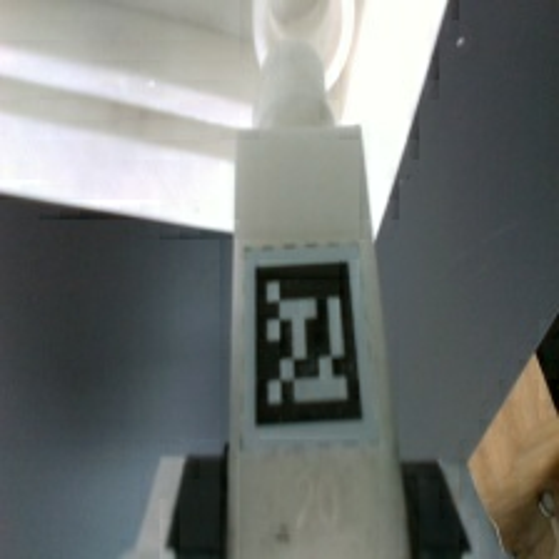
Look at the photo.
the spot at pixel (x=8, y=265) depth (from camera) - 19.8 cm.
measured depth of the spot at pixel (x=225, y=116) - 14.0 cm.
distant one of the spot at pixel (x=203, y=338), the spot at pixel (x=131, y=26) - The spot at pixel (x=203, y=338).
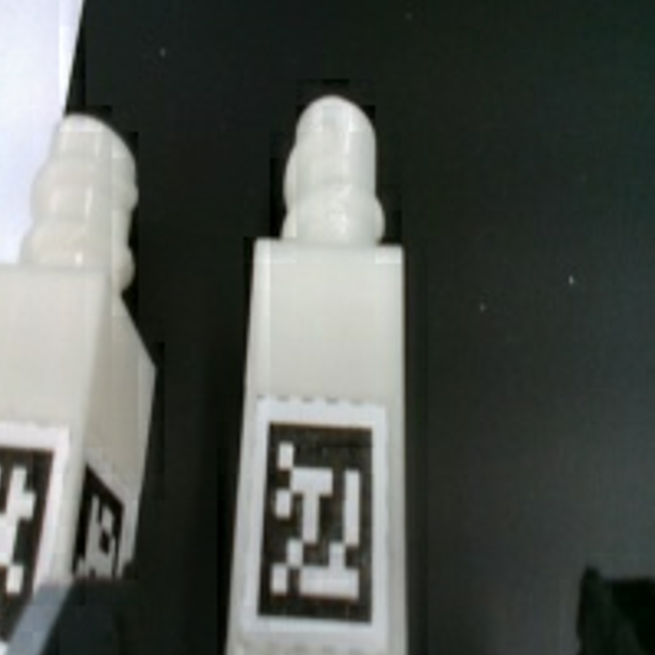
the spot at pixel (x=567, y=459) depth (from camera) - 12.4 cm.
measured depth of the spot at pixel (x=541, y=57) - 15.3 cm.
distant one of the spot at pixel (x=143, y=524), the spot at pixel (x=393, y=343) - The spot at pixel (x=143, y=524).
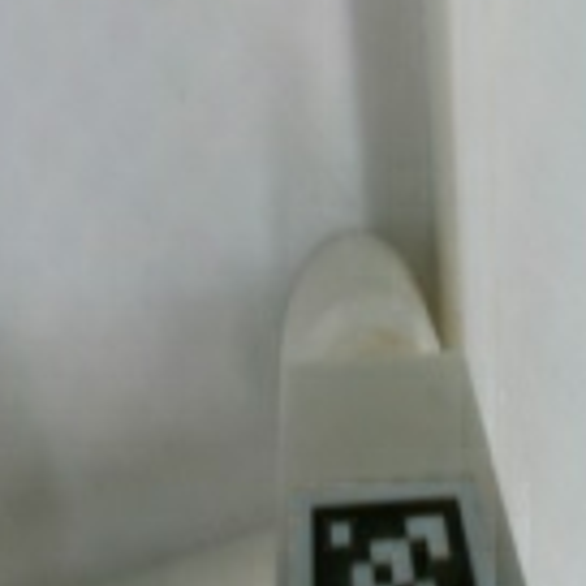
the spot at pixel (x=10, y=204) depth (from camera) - 14.3 cm.
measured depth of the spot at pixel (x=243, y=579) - 15.2 cm.
